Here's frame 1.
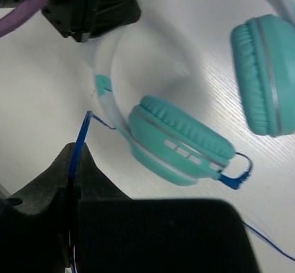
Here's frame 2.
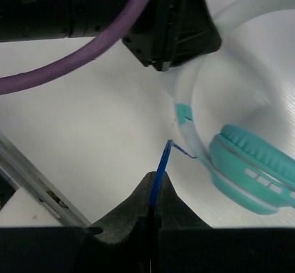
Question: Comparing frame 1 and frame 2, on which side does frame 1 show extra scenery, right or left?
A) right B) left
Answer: A) right

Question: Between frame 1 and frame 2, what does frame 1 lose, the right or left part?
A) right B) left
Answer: B) left

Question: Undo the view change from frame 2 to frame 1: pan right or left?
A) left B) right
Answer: A) left

